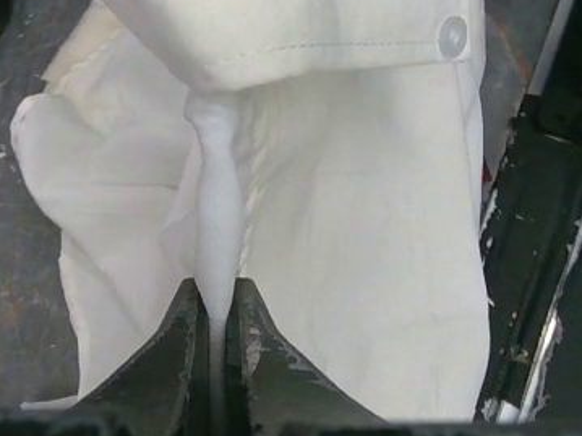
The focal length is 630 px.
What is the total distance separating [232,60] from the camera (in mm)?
112

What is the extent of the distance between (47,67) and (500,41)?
36.4 centimetres

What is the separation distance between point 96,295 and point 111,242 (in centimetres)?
3.9

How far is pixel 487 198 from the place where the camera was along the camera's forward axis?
0.45 meters

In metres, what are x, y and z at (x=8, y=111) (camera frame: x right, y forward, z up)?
(-0.239, 0.514, 0.091)

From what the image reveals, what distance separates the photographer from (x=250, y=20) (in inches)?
4.43

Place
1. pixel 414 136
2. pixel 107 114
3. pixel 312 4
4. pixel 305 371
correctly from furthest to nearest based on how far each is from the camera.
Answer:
pixel 107 114 → pixel 414 136 → pixel 312 4 → pixel 305 371

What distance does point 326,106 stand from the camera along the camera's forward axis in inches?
8.03

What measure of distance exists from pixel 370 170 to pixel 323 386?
0.14 m

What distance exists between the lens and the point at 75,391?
17.61 inches

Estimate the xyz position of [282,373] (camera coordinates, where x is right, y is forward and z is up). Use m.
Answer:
(-0.001, 0.089, -0.022)

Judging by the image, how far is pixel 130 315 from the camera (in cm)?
42.5

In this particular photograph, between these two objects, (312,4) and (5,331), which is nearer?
(312,4)

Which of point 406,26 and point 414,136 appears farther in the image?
point 414,136

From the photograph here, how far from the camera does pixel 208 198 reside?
118mm

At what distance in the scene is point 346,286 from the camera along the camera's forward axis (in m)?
0.22

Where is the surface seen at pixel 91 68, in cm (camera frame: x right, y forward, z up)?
(-15.7, 48.3, 11.7)

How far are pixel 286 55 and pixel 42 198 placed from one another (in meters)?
0.37

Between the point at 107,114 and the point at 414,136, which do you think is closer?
the point at 414,136

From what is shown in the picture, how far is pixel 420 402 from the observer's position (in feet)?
0.76

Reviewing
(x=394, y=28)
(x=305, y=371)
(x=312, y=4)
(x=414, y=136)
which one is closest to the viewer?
(x=305, y=371)

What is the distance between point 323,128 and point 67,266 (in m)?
0.30

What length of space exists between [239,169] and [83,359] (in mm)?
352
